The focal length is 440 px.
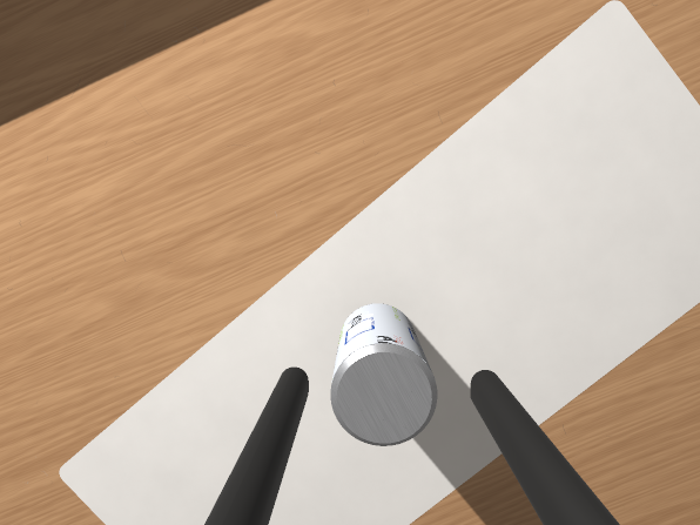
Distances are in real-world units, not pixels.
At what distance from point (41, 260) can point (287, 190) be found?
0.736ft

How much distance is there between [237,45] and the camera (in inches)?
14.32

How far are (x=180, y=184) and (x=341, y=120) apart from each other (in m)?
0.15

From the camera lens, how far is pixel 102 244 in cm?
38.8

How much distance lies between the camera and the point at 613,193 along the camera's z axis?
1.213 feet

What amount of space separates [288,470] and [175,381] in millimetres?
131

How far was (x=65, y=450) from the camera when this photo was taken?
412 millimetres

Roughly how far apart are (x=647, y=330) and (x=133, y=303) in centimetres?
45.1

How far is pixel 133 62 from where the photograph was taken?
36.8 centimetres

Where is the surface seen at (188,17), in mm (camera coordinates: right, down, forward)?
(-133, -202, 362)

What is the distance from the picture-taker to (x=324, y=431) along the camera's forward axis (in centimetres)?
40.3

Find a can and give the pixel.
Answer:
(382, 377)

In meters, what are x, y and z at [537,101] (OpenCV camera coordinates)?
(0.155, -0.133, 0.362)

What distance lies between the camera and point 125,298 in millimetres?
393

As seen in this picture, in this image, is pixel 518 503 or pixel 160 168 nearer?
pixel 160 168

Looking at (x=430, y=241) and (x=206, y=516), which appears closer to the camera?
(x=430, y=241)

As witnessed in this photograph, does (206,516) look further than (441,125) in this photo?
Yes

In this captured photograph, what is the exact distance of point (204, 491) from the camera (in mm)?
413
